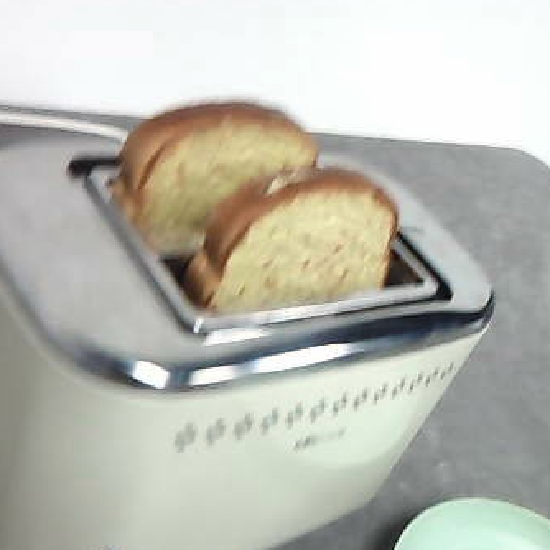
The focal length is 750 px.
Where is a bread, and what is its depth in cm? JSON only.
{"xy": [185, 157], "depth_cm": 33.2}
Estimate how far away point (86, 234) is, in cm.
30.7
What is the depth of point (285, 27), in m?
0.810
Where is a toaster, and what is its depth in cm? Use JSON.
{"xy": [163, 432], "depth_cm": 29.0}
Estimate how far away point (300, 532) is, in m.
0.456
